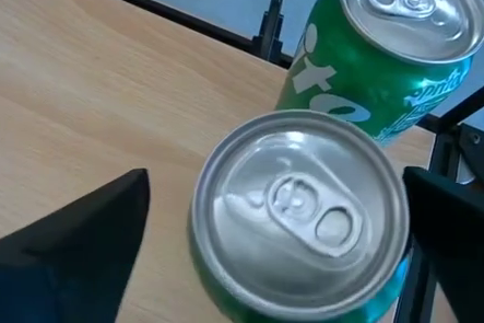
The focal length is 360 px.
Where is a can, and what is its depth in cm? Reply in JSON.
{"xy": [396, 29], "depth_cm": 12.2}
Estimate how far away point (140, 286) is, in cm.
19.0
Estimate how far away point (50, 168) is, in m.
0.21
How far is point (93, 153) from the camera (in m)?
0.22
